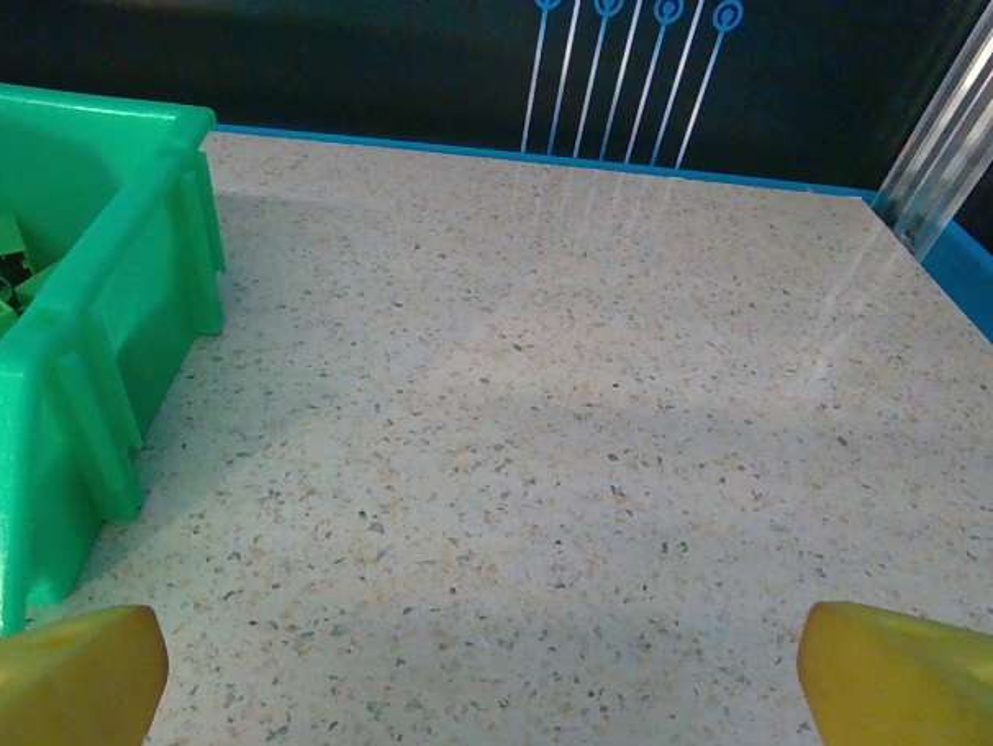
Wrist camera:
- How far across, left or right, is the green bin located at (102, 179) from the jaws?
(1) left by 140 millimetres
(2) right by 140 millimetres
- 1
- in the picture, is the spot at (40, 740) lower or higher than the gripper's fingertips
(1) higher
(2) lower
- 2
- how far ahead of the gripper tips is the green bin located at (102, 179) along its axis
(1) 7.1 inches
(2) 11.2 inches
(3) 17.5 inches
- 1
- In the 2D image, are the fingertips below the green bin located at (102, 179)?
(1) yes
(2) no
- 1
